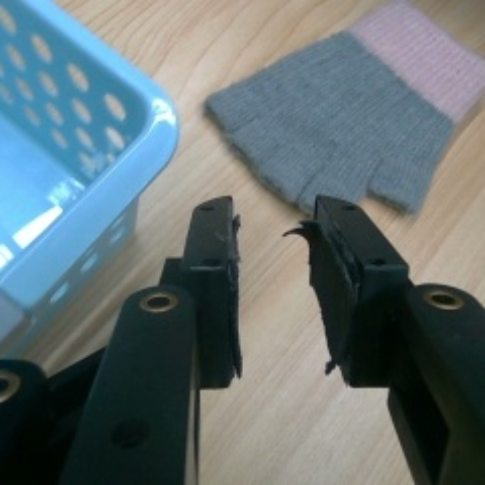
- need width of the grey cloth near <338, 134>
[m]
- 0.112 m.
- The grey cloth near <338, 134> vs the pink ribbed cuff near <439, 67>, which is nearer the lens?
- The grey cloth.
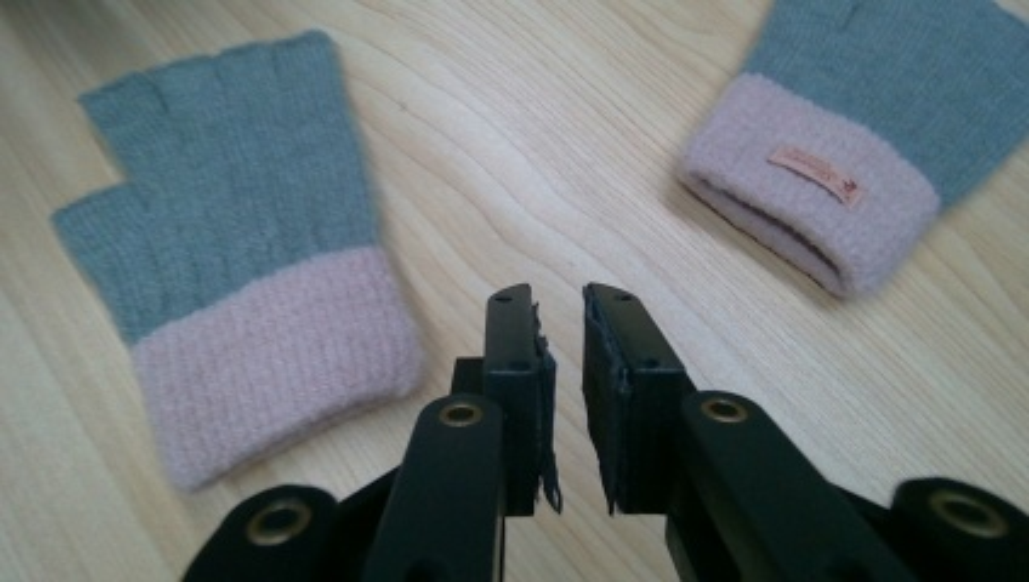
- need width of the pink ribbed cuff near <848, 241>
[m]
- 0.057 m.
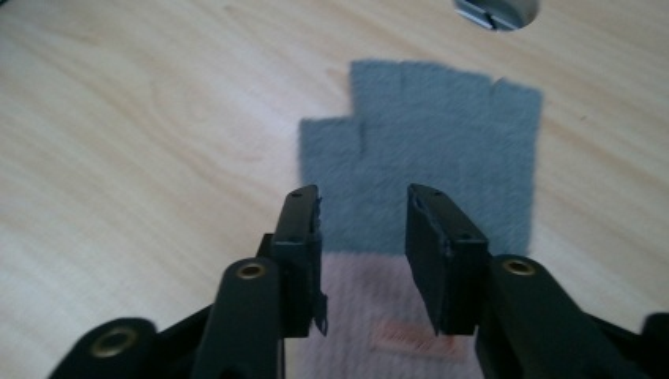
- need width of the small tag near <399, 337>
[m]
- 0.011 m.
